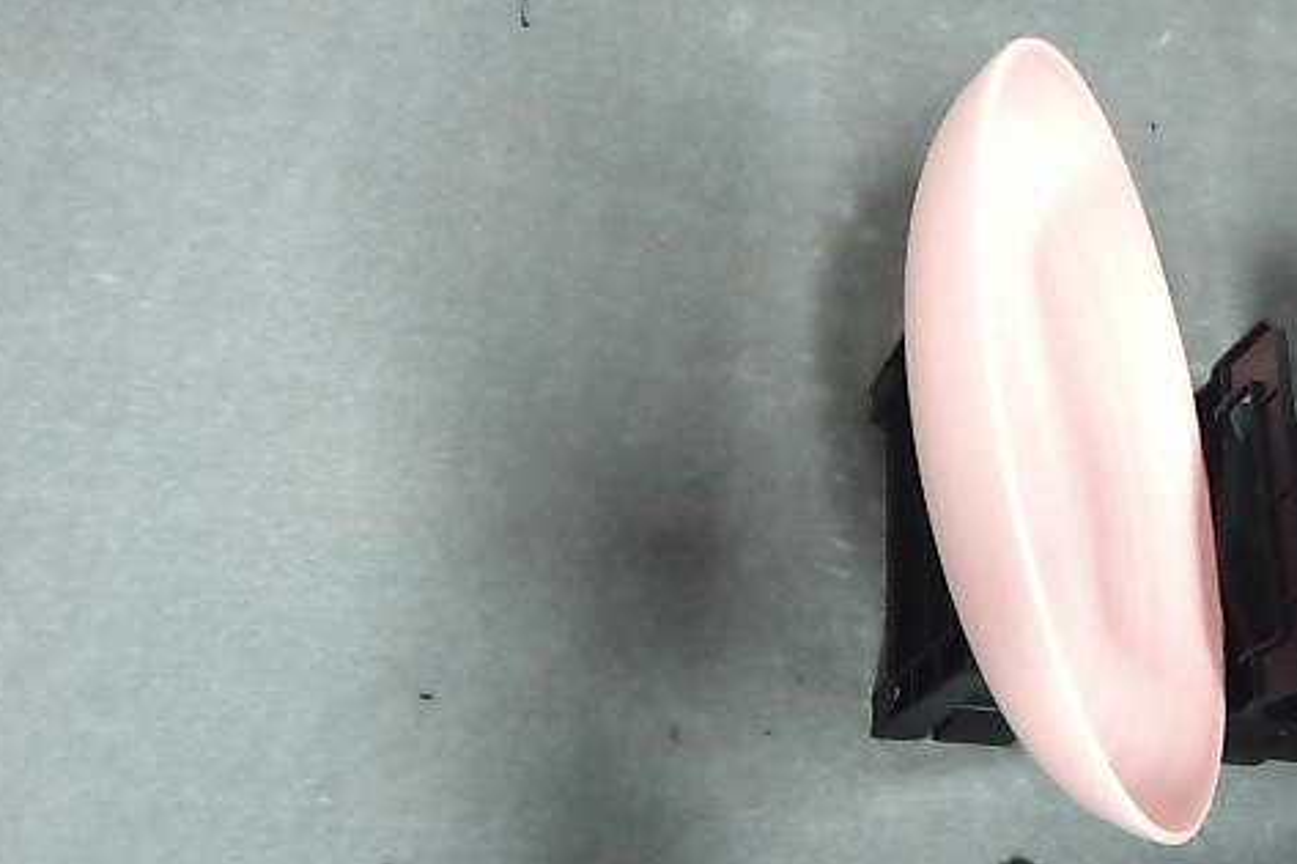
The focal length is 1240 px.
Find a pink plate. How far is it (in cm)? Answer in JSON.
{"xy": [1062, 478], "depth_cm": 37.1}
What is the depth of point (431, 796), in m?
0.354
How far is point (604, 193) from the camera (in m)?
0.429
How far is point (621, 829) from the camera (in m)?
0.359
